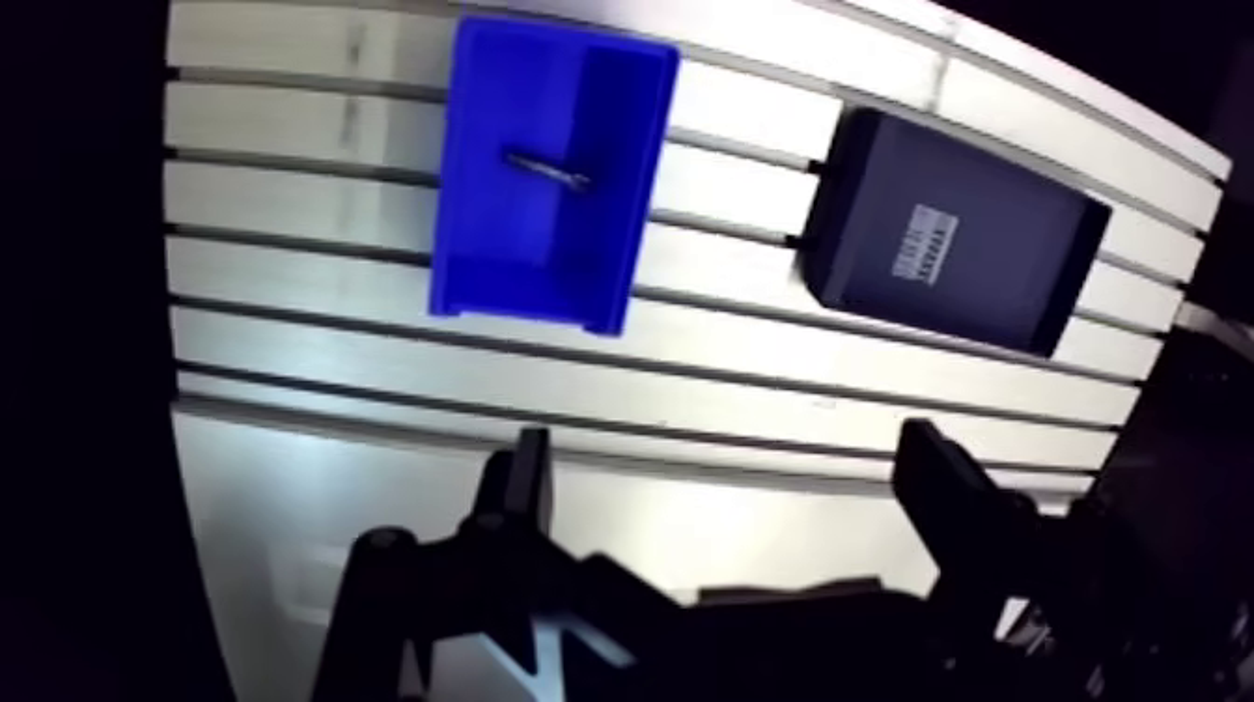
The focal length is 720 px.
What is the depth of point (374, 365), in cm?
45.2
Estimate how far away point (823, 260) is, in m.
0.42
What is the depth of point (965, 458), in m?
0.14
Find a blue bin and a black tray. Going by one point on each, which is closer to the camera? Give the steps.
Blue bin: pixel (529, 299), depth ≈ 40.7 cm
Black tray: pixel (1017, 280), depth ≈ 45.1 cm
Comparison: 40.7 < 45.1
Closer to the camera: blue bin
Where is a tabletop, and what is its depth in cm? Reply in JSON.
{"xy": [747, 365], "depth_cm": 47.4}
